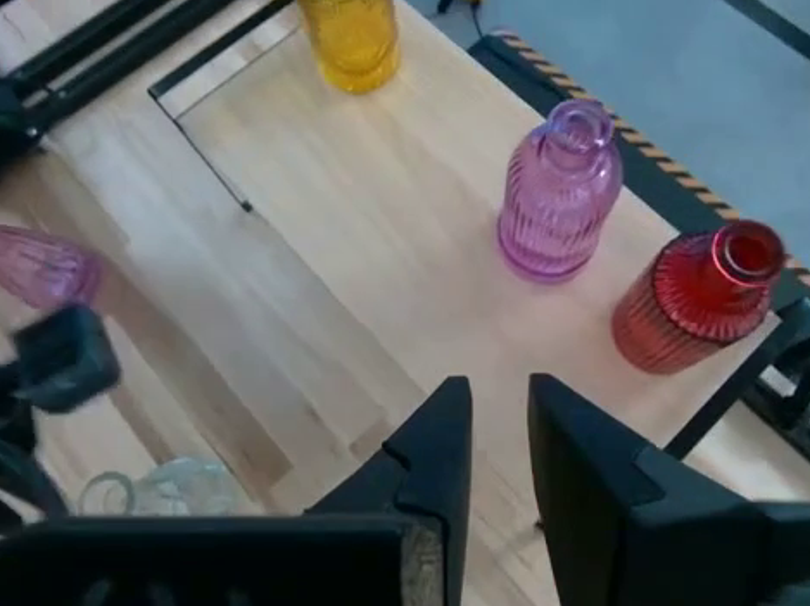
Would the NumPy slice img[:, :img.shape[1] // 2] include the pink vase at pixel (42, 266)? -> Yes.
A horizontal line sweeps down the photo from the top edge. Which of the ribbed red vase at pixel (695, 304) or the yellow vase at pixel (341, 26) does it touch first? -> The yellow vase.
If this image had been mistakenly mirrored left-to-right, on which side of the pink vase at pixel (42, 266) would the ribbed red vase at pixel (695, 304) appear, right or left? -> Left.
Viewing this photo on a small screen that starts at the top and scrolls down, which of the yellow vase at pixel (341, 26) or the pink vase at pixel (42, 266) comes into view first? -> The yellow vase.
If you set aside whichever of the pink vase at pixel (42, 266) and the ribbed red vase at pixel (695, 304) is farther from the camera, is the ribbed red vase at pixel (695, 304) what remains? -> Yes.
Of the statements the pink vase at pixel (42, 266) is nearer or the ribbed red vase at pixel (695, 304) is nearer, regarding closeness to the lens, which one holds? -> The ribbed red vase is nearer.
